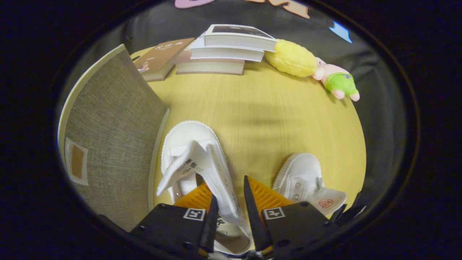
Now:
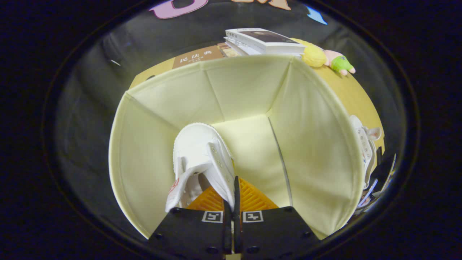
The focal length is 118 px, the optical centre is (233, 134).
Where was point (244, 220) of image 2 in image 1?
on the gripper
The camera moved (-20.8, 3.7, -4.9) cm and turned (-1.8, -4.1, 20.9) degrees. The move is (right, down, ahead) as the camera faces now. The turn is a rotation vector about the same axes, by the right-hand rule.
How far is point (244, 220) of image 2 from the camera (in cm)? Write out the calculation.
In image 1: it moves with the camera, so can't triangulate
Estimated depth: about 5.4 cm
